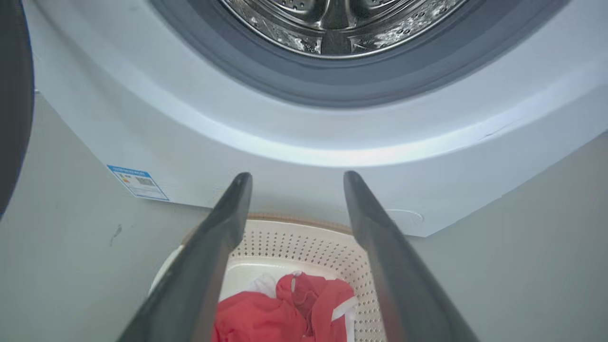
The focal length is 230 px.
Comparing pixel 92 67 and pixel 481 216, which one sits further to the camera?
pixel 481 216

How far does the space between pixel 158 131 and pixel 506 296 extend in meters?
0.698

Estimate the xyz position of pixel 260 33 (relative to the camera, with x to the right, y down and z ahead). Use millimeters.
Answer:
(-51, -160, 281)

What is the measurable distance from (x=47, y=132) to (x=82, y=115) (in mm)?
457

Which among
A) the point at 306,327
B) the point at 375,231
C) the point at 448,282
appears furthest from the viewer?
the point at 448,282

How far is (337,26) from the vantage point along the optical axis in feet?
1.801

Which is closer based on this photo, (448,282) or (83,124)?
(83,124)

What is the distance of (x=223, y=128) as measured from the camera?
0.293 meters

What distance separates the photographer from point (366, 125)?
27.3 cm

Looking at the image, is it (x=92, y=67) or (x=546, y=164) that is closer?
(x=92, y=67)

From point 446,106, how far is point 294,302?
327 millimetres

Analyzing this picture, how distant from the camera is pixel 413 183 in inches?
12.74

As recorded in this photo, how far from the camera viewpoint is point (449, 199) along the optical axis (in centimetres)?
35.3

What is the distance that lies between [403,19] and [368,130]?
0.363m

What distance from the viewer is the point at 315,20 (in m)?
0.544

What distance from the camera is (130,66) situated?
9.27 inches

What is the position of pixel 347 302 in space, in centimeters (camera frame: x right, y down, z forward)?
(7.1, 21.0, 35.5)

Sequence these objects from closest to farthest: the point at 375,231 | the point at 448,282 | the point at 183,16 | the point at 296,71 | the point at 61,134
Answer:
the point at 375,231, the point at 183,16, the point at 296,71, the point at 448,282, the point at 61,134

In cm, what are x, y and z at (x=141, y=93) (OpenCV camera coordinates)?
(-17.2, -7.8, 24.7)

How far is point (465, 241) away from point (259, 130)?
53.2 centimetres

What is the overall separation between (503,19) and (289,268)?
0.450 meters

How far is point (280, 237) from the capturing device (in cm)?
38.9

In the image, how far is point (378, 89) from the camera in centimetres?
23.2
